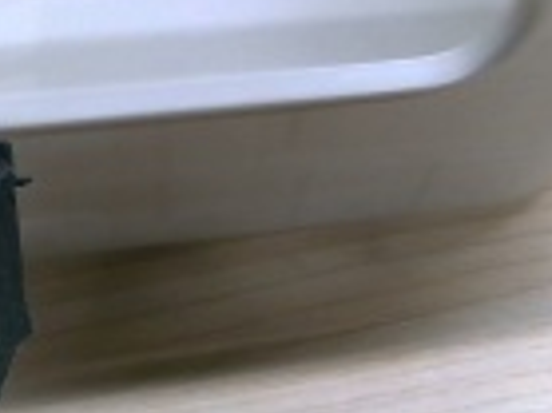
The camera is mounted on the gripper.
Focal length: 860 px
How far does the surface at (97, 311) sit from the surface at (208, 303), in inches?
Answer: About 0.8 inches
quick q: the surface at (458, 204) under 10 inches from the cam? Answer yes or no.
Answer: Yes
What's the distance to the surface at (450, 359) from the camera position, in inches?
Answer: About 6.3 inches
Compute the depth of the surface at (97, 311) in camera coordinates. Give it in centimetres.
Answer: About 15.8 centimetres
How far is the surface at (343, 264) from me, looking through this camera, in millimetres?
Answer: About 169 millimetres
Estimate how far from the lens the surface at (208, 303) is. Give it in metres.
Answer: About 0.161 metres
